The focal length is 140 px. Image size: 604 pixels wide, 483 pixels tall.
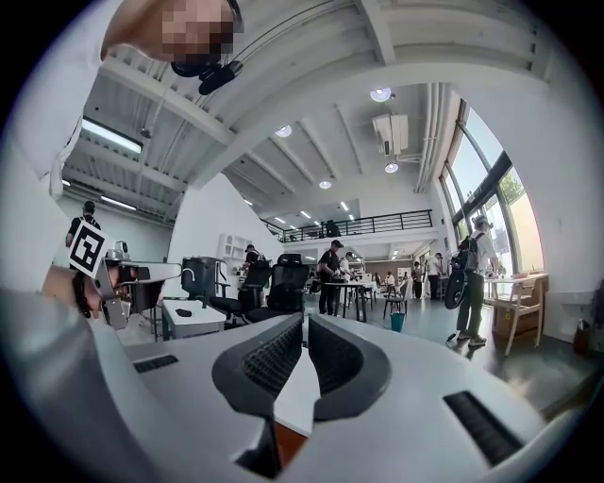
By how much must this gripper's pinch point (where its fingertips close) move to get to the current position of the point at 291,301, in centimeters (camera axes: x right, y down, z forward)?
(-15.4, 70.6, 165.0)

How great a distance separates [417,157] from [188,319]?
798.5 centimetres

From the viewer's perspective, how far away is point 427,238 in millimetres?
5154

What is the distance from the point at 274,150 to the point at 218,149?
5337mm

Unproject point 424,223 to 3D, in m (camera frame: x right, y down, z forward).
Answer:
(5.690, -0.944, 5.460)

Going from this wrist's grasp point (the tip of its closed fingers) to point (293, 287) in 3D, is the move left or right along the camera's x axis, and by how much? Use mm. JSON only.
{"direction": "left", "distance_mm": 132}

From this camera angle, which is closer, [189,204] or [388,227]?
[189,204]

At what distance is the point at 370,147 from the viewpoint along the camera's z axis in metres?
5.364

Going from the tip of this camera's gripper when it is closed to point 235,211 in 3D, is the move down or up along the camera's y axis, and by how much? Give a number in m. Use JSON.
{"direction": "up", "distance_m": 1.093}

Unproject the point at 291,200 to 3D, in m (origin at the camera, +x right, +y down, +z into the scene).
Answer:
(-0.839, -2.878, 9.296)

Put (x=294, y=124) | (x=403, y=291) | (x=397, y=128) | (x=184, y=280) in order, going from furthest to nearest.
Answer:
(x=294, y=124), (x=397, y=128), (x=403, y=291), (x=184, y=280)

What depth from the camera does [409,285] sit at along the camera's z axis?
2.365 meters

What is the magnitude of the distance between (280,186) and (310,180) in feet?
6.401

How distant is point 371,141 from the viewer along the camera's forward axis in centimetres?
506.6

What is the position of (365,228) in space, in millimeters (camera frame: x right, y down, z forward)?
(3204, -738, 6936)

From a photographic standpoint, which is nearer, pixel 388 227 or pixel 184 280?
pixel 184 280

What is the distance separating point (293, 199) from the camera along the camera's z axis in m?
9.204

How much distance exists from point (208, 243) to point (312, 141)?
584.8 centimetres

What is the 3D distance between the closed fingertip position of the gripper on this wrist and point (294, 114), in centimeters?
182.8

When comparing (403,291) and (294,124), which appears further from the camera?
(294,124)

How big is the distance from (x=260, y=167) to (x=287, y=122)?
6708 mm

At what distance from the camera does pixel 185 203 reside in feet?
7.776

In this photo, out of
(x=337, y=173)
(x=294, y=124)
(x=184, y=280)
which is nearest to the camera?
(x=184, y=280)

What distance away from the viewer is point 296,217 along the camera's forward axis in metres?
9.567

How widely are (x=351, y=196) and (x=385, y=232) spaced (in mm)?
2800

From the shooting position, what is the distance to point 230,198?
4234 mm

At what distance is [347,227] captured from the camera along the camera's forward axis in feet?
24.771
